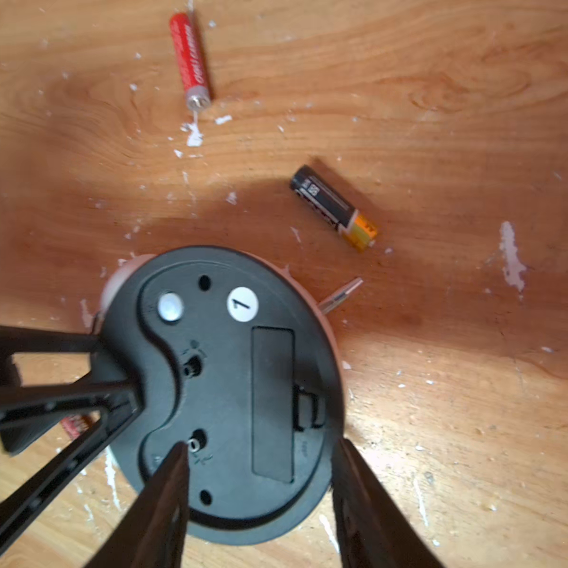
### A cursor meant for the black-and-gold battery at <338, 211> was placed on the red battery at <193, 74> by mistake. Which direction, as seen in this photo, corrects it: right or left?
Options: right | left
right

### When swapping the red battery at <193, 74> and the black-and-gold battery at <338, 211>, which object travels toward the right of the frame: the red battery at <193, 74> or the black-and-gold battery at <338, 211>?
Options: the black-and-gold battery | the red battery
the red battery

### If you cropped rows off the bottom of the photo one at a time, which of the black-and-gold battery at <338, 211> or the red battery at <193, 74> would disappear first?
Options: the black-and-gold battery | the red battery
the black-and-gold battery

